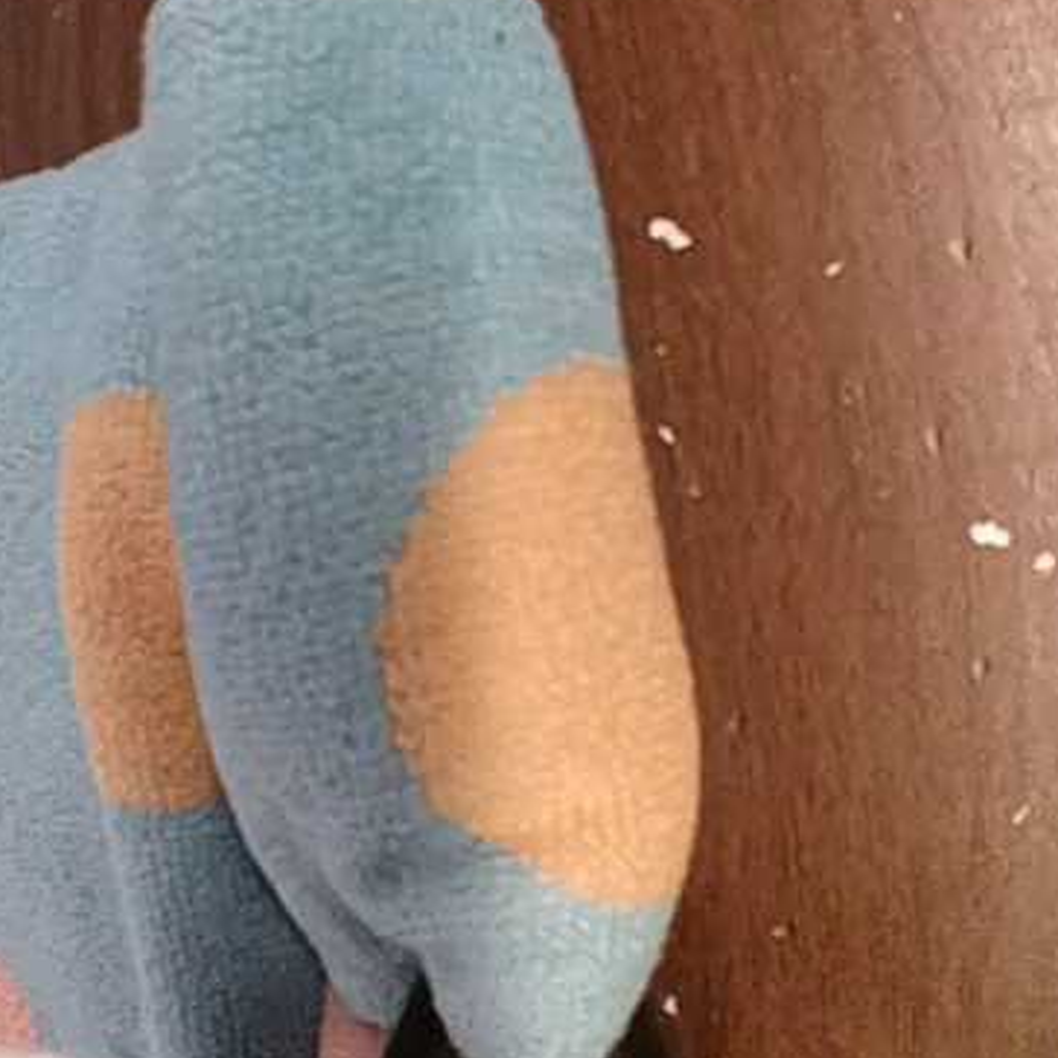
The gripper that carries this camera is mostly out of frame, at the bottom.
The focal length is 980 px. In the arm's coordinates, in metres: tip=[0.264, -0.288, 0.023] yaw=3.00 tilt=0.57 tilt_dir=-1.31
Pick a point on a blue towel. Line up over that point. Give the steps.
Blue towel: at (234, 674)
Where the gripper would land: (563, 957)
Gap right in the picture ≈ -0.017 m
Gap up in the picture ≈ 0.037 m
Picture right, in the arm's axes = (cos(yaw), sin(yaw)) = (cos(3.00), sin(3.00)) = (-0.990, 0.141)
Picture up, in the arm's axes = (-sin(yaw), cos(yaw)) = (-0.141, -0.990)
Move = gap right × picture right + gap up × picture up = -0.017 × (-0.990, 0.141) + 0.037 × (-0.141, -0.990) = (0.012, -0.039) m
New position = tip + move = (0.264, -0.288) + (0.012, -0.039) = (0.276, -0.327) m
Length of the move = √(0.012² + (-0.039)²) = 0.041 m
Already lined up (within 0.02 m)? 0.041 ≥ 0.02, so no
